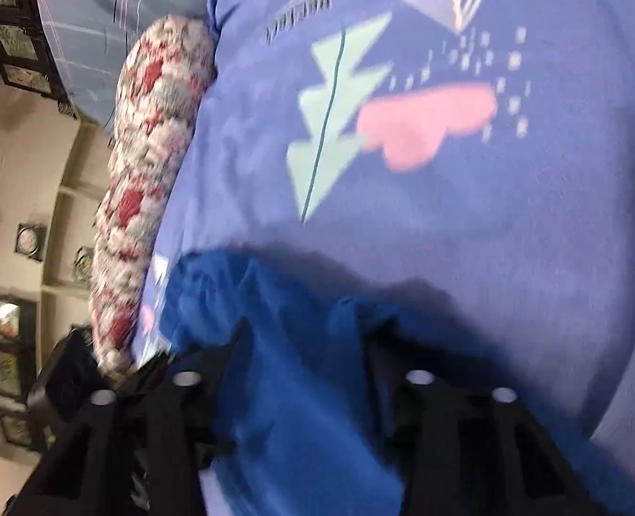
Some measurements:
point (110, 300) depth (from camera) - 20 inches
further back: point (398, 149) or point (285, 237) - point (285, 237)
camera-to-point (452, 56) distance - 5 inches
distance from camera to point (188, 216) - 16 inches
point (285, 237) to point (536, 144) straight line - 7 inches
